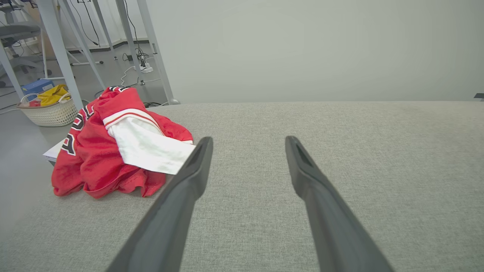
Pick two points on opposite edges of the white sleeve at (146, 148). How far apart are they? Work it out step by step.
Physical size ≈ 4.7 cm
Opposite edges: (139, 167), (154, 132)
Apparent size = √((154 - 139)² + (167 - 132)²) = 38 px
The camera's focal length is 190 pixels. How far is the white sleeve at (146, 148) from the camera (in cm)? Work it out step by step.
Depth = focal length · physical size / apparent size = 190 · 4.7 / 38 = 23.5 cm
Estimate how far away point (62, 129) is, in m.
1.054
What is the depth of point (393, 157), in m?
0.278
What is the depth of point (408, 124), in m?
0.346
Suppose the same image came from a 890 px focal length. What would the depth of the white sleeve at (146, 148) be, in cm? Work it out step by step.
Depth = focal length · physical size / apparent size = 890 · 4.7 / 38 = 110.1 cm
